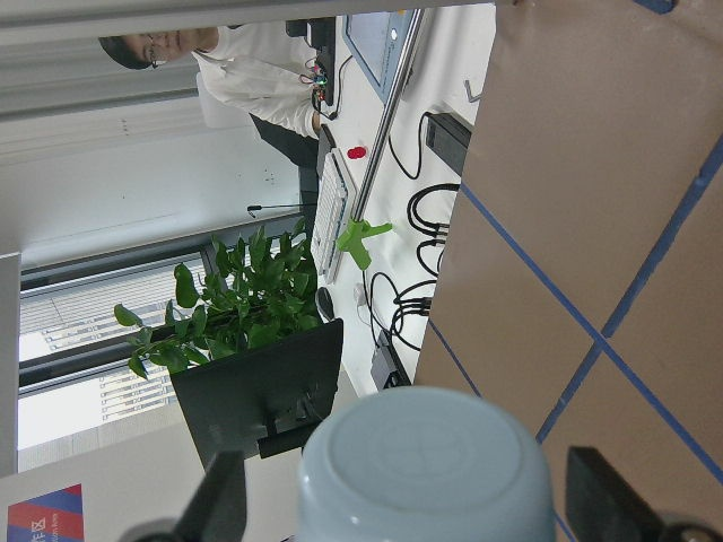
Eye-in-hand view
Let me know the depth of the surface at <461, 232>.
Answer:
24.8 inches
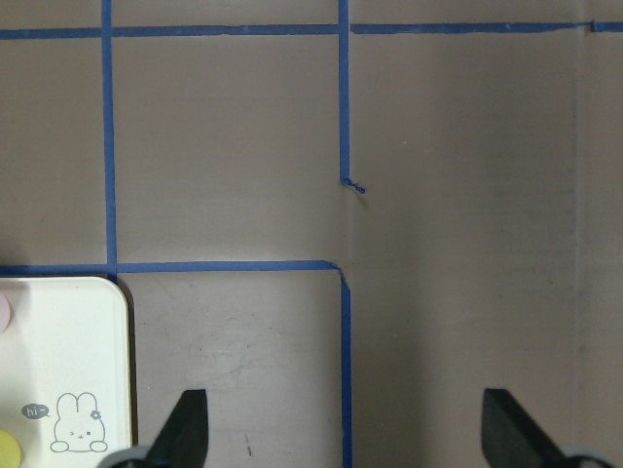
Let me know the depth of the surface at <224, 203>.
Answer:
18.3 inches
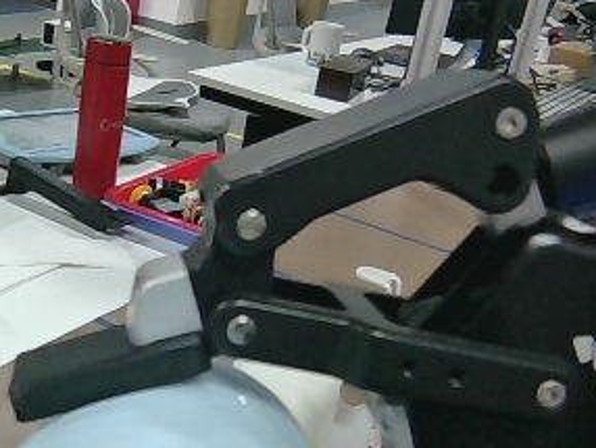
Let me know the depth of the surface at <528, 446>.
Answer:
7.3 inches
